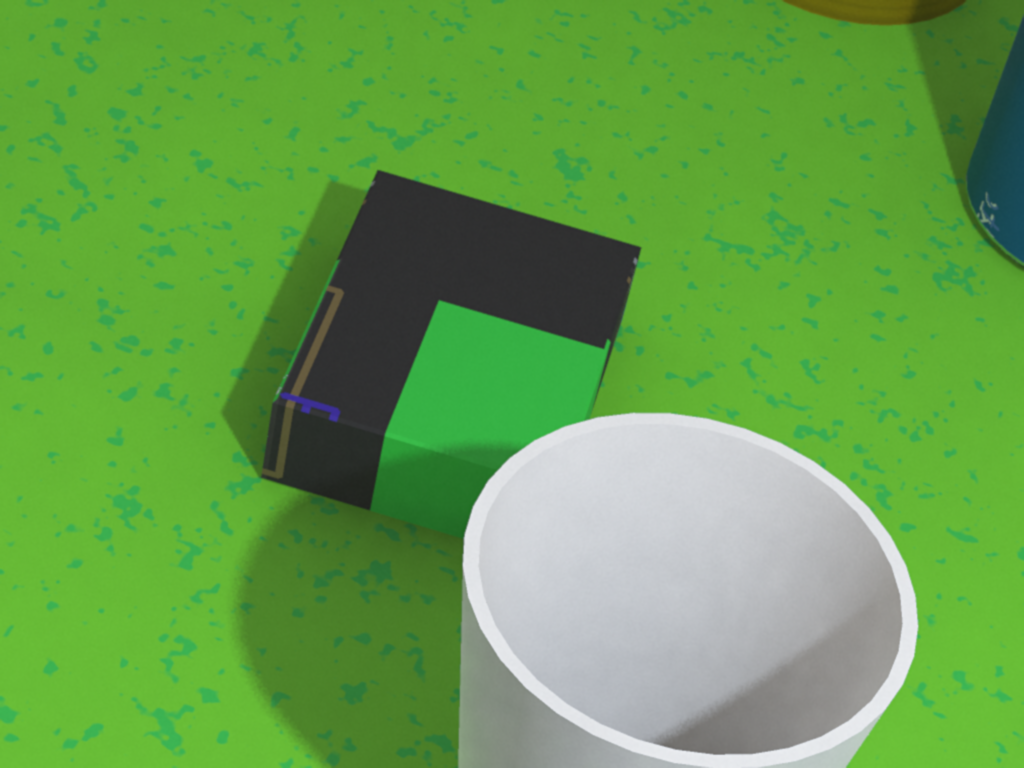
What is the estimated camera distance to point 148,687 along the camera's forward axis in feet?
2.088

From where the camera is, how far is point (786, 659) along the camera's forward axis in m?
0.601

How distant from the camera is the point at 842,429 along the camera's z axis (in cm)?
73.1

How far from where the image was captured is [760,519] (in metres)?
0.592

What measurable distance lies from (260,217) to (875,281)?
16.6cm

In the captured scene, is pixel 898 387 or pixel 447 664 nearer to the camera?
pixel 447 664

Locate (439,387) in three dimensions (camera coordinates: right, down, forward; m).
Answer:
(-0.017, 0.001, 0.678)

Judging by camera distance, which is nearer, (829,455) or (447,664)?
(447,664)

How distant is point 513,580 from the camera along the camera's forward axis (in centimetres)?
58.8

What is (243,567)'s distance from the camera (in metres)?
0.665

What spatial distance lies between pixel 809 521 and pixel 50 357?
213 millimetres

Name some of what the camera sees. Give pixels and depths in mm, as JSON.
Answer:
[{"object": "box", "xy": [444, 351], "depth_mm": 687}]

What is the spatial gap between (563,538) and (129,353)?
16.0 centimetres

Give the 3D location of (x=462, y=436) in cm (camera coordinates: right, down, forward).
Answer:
(-1.2, 1.2, 66.8)

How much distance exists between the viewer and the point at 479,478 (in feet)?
2.187

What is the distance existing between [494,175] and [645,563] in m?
0.199

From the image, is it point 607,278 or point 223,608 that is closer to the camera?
point 223,608

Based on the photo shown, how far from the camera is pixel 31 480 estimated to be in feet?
2.209
